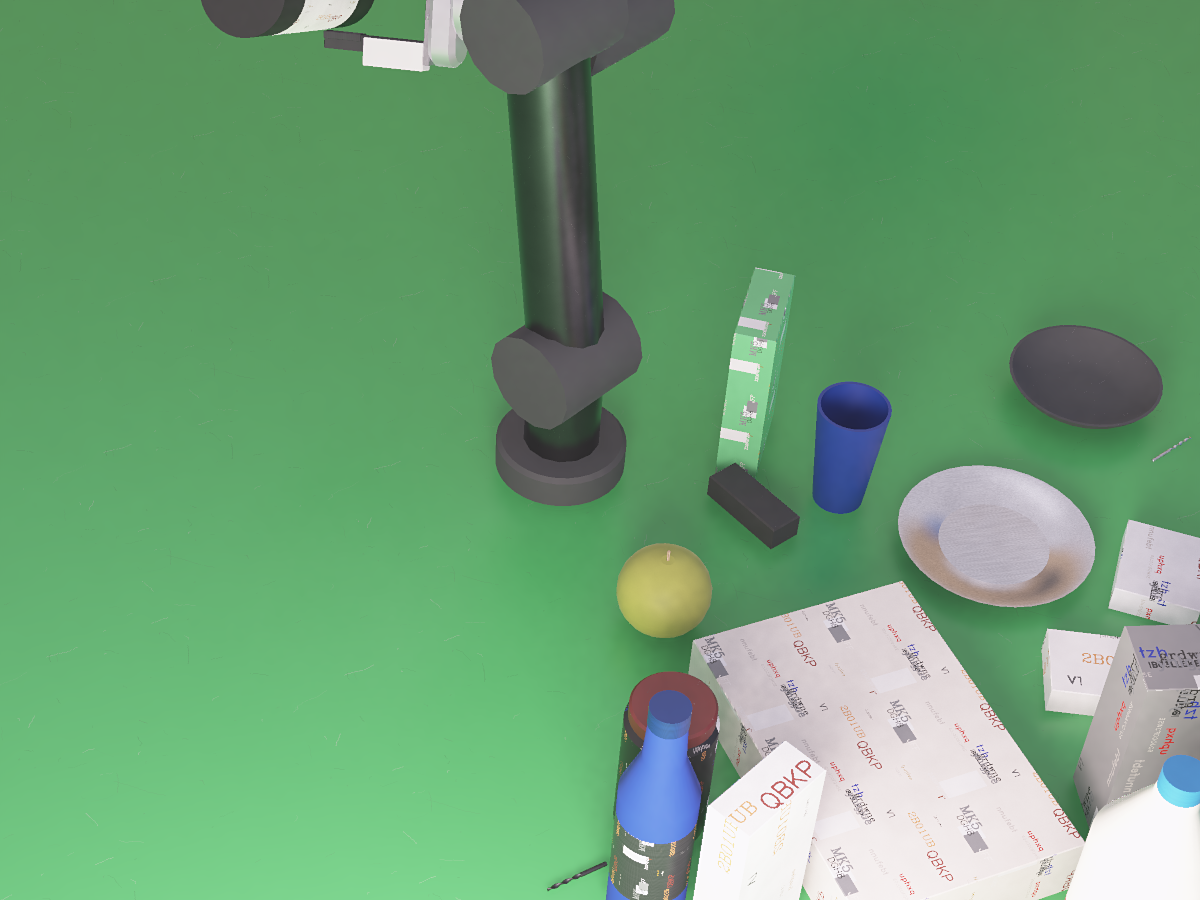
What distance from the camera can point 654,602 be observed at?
1.797m

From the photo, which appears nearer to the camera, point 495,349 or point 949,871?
point 949,871

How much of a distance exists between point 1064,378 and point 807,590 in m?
0.400

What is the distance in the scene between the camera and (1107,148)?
241.4 cm

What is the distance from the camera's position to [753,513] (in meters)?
1.928

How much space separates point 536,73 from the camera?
1.666 meters

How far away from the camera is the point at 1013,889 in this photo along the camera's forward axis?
5.401 ft

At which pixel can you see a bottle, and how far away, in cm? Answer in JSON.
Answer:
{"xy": [656, 809], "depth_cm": 153.0}

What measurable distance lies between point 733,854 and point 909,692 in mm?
291

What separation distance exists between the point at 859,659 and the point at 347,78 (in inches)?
39.63

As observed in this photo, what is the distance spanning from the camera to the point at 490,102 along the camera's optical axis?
2405mm

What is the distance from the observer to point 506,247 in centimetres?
222.0

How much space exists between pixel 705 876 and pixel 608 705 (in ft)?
0.859

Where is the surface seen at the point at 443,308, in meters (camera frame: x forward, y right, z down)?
(2.144, -0.154, -0.140)

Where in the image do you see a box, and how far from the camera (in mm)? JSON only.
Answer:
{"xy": [755, 370], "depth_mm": 1902}

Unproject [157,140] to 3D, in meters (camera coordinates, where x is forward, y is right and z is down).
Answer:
(2.315, -0.471, -0.330)

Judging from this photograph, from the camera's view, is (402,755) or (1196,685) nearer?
(1196,685)

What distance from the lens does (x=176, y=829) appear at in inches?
65.86

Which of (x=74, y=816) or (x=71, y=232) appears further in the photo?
(x=71, y=232)
